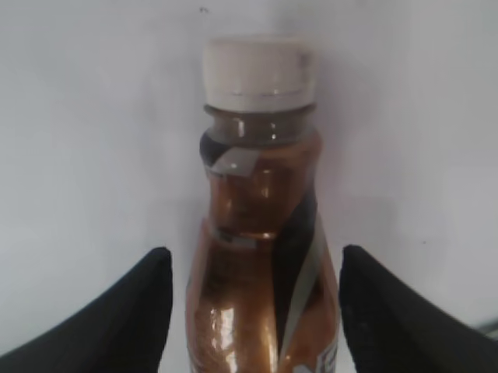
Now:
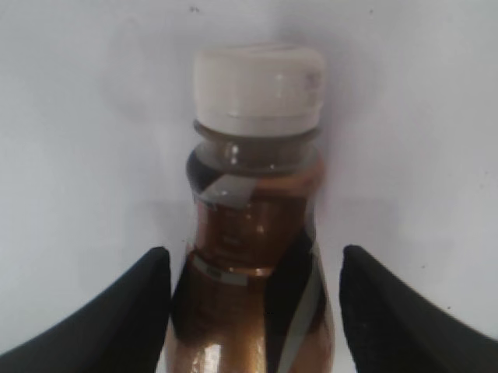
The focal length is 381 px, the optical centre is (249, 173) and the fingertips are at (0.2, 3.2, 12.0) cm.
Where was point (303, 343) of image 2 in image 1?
[306, 305]
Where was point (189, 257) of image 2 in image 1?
[205, 227]
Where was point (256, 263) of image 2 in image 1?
[263, 229]
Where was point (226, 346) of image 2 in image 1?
[239, 305]
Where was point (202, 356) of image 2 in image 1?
[218, 314]
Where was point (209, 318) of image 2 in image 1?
[223, 280]
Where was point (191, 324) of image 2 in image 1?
[208, 286]
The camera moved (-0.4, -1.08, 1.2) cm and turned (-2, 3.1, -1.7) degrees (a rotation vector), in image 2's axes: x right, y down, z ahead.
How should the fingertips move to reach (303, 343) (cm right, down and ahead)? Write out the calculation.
Match in image 1: (306, 305)
Lens distortion: small
Without the rotation = (306, 305) rotated by (2, -3.1, 1.7) degrees = (281, 291)
Disparity in y = 291 - 343 = -52 px
Pixels from centre = 291 - 173 = 118 px
Depth = (focal length * move down - pixels from centre * move ahead) / disparity = (381 * (-1.08) - 118 * 1.2) / (-52) = (-411.48 - 141.6) / (-52) = -553.08 / (-52) = 10.6 cm
Right of the camera = (x - centre x) * depth / focal length = (303 - 249) * 10.6 / 381 = 1.5 cm
Down from the camera = (y - centre y) * depth / focal length = (343 - 173) * 10.6 / 381 = 4.7 cm
From the fingertips = (right, down, depth) - fingertips = (1.5, 4.7, 10.6) - (0.2, 3.2, 12.0) = (1.3, 1.5, -1.4) cm
Between the fingers? yes
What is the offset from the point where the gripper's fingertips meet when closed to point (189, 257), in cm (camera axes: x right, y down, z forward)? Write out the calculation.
Match in image 1: (205, 227)
Lens distortion: small
Without the rotation = (205, 227) rotated by (2, -3.1, 1.7) degrees = (183, 212)
Disparity in y = 212 - 257 = -45 px
Pixels from centre = 212 - 173 = 39 px
Depth = (focal length * move down - pixels from centre * move ahead) / disparity = (381 * (-1.08) - 39 * 1.2) / (-45) = (-411.48 - 46.8) / (-45) = -458.28 / (-45) = 10.2 cm
Right of the camera = (x - centre x) * depth / focal length = (189 - 249) * 10.2 / 381 = -1.6 cm
Down from the camera = (y - centre y) * depth / focal length = (257 - 173) * 10.2 / 381 = 2.2 cm
From the fingertips = (right, down, depth) - fingertips = (-1.6, 2.2, 10.2) - (0.2, 3.2, 12.0) = (-1.8, -1.0, -1.8) cm
Between the fingers? maybe
